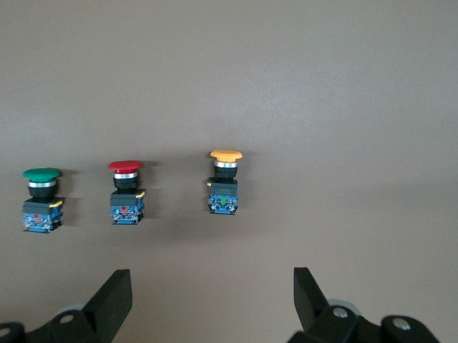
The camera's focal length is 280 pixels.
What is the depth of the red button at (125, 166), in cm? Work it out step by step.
Actual size ≈ 3.7 cm
Edges: (109, 166), (140, 166)
Size in the image = 140 - 109 = 31 px
Depth = focal length * actual size / size in the image = 280 * 3.7 / 31 = 33.4 cm
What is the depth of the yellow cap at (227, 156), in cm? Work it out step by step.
Actual size ≈ 3.8 cm
Edges: (211, 156), (242, 156)
Size in the image = 242 - 211 = 31 px
Depth = focal length * actual size / size in the image = 280 * 3.8 / 31 = 34.3 cm
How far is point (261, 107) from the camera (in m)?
0.353
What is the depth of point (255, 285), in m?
0.390
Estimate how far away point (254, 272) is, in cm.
38.7
